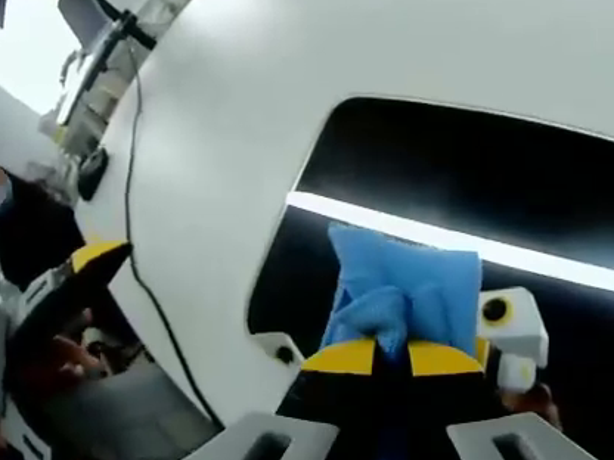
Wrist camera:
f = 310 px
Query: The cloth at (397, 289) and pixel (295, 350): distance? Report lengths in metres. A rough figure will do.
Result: Approximately 0.08 m
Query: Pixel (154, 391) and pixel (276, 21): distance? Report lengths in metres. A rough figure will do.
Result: Approximately 0.36 m
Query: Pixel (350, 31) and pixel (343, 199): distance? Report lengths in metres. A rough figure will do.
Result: Approximately 0.15 m
